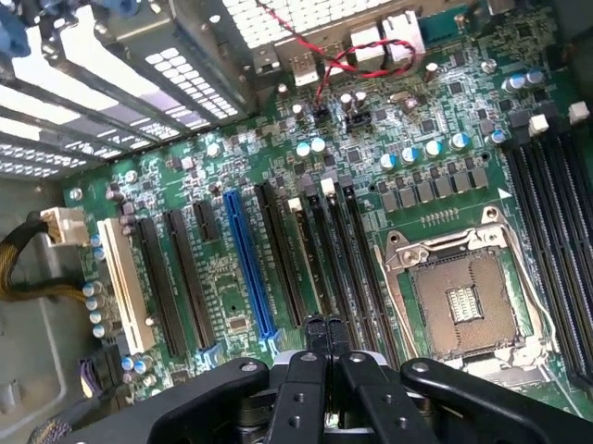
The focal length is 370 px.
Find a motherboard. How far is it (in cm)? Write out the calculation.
Position in the image: (369, 208)
Edges: (91, 233), (529, 213)
Apparent size = √((529 − 91)² + (233 − 213)²) = 438 px
Actual size ≈ 26.7 cm
Depth = focal length × actual size / apparent size = 370 × 26.7 / 438 = 22.6 cm
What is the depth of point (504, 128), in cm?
20.7
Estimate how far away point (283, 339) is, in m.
0.226
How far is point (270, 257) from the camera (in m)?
0.227
